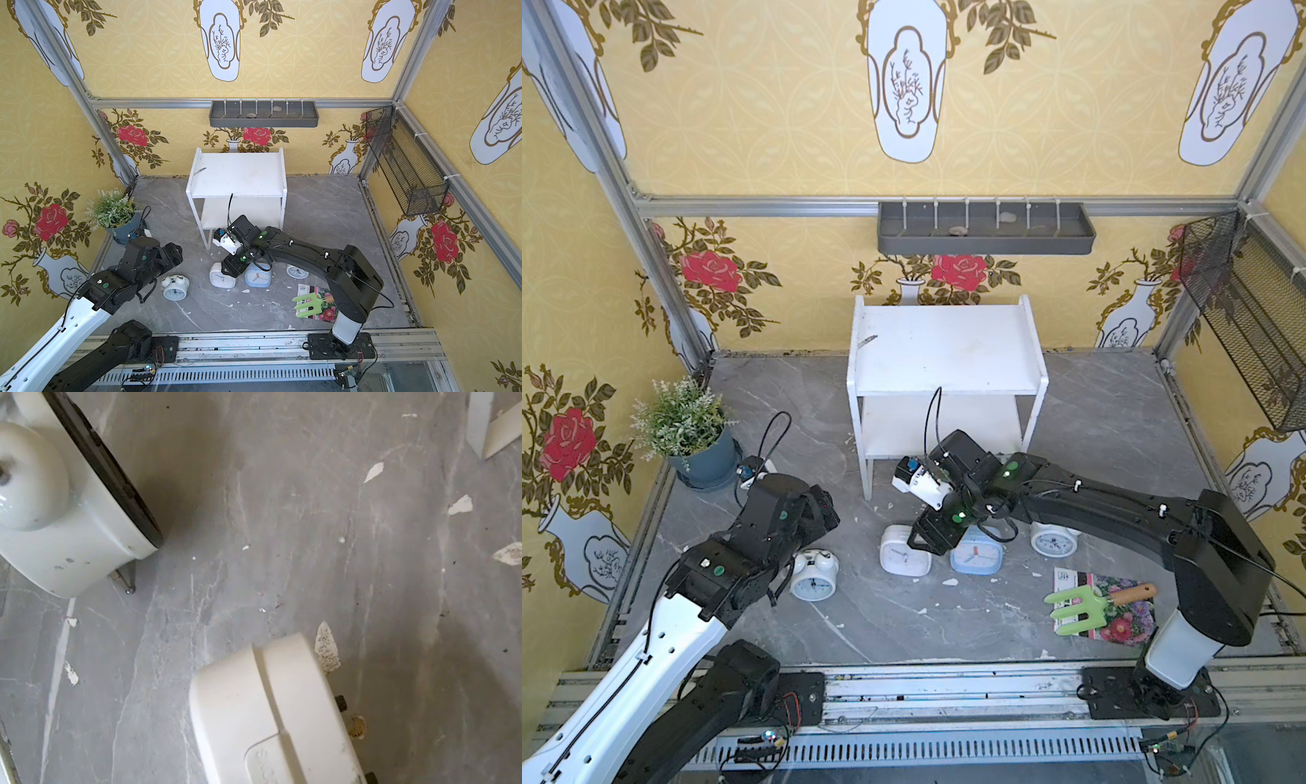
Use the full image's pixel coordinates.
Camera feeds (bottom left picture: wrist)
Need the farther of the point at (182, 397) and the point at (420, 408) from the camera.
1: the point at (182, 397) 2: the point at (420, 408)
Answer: 1
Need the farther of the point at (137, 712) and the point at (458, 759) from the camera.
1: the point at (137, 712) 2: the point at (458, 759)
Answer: 1
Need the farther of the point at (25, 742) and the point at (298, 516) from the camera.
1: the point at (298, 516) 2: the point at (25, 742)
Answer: 2
